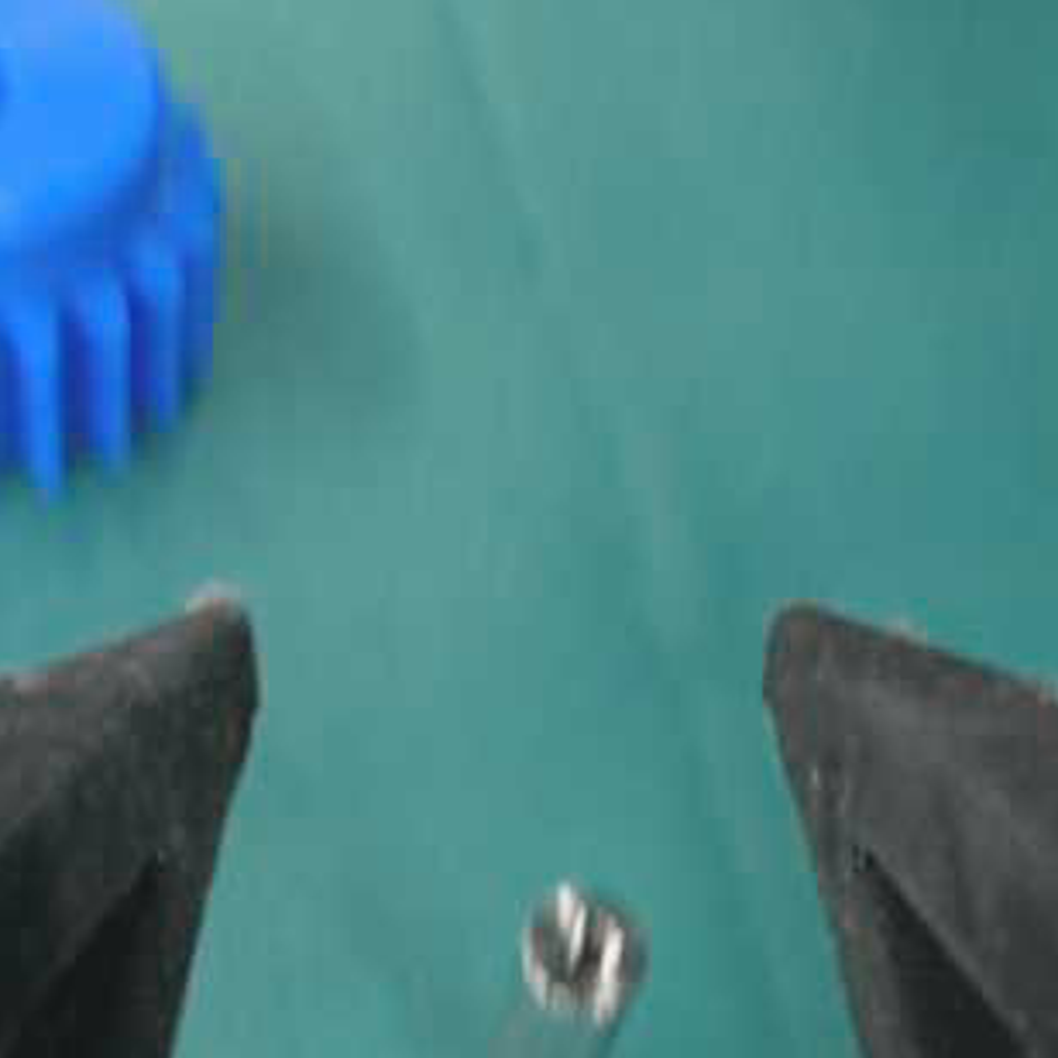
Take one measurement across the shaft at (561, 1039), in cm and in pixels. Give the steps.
Physical span ~ 1.0 cm
Opposite edges: (507, 1025), (607, 1052)
Span in the image = sqrt((607 - 507)**2 + (1052 - 1025)**2) = 104 px
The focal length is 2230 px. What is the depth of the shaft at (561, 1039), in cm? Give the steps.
Depth = focal length * physical span / span in the image = 2230 * 1.0 / 104 = 21.4 cm
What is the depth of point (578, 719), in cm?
28.1
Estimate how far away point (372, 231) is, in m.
0.326
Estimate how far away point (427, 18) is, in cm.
35.6
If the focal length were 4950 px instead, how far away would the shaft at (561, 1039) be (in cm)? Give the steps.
Depth = focal length * physical span / span in the image = 4950 * 1.0 / 104 = 47.6 cm
